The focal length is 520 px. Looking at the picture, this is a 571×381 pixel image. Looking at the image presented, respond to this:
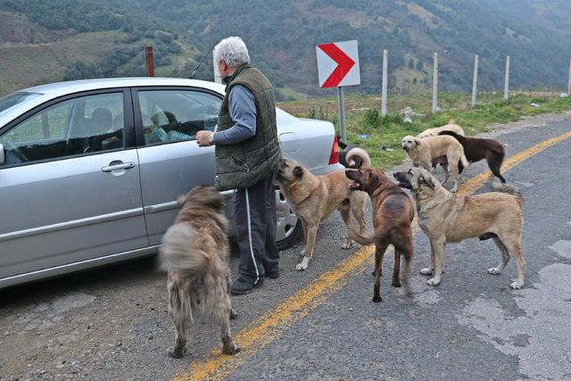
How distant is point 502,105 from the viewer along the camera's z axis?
53.0 feet

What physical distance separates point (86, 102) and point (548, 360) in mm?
3857

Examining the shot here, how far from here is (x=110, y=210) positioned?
4.16 m

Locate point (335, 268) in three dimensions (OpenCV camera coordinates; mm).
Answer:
(461, 723, 4840)

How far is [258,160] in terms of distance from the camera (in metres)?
4.16

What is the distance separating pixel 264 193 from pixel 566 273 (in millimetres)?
2752

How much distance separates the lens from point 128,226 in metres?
4.29

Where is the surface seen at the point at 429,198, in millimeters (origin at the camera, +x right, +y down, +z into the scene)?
(1263, 70, 4559)

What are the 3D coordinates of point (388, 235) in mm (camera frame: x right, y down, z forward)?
(791, 342, 3990)

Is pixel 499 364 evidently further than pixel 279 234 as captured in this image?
No

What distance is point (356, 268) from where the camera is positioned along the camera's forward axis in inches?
189

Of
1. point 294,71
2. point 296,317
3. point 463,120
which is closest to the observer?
point 296,317

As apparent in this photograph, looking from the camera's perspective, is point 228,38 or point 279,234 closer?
point 228,38

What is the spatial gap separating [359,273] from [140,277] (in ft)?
6.49

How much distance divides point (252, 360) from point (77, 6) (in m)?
44.0

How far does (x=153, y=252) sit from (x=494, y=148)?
520cm

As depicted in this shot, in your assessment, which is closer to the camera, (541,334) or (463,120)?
(541,334)

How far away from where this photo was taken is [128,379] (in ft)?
10.5

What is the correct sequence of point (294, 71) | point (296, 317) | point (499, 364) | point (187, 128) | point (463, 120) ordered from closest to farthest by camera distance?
point (499, 364)
point (296, 317)
point (187, 128)
point (463, 120)
point (294, 71)

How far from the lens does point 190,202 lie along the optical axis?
153 inches

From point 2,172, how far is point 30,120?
0.46m

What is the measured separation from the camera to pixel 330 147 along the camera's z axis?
17.8 ft

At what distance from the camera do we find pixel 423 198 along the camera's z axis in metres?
4.59
